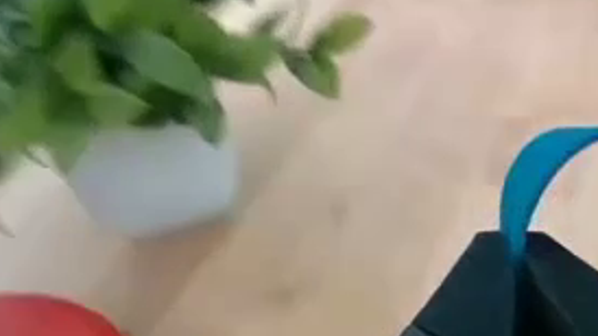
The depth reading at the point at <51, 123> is 24.3 cm.
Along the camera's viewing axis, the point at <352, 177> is 33.8 cm out.
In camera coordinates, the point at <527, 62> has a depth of 37.9 cm.
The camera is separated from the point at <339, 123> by 37.1 cm.
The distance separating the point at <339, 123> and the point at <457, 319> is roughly 29.9 cm.
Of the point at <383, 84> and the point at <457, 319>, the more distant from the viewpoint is the point at <383, 84>.
